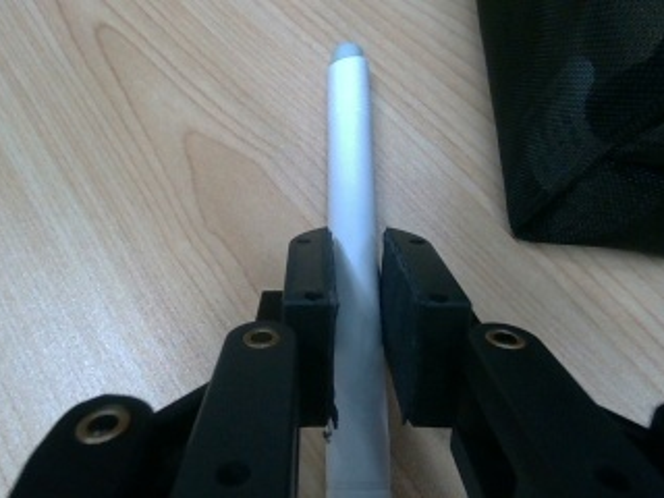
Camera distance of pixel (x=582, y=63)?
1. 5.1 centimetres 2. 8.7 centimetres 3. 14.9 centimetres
2
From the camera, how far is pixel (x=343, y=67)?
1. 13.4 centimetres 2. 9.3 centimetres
1
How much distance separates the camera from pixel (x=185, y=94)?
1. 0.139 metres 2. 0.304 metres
1
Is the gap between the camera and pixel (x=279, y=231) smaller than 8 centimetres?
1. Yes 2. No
2
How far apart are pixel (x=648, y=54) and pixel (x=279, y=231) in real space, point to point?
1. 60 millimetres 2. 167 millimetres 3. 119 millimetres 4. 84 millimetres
4
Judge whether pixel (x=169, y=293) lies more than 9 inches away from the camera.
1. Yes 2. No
2
